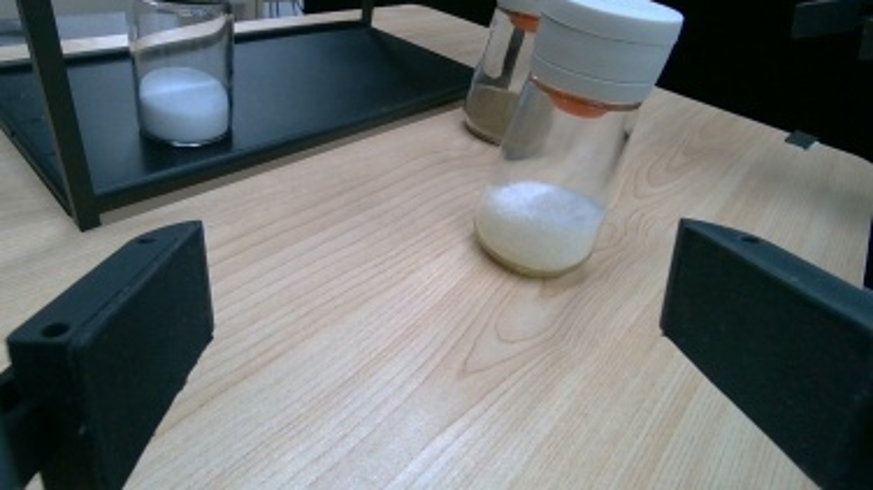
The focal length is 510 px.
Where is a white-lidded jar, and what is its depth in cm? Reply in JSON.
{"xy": [607, 31], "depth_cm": 19.7}
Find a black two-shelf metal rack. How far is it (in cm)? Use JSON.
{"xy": [335, 77], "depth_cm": 44.0}
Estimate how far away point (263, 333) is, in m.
0.21
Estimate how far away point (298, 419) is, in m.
0.18
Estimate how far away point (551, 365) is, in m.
0.22
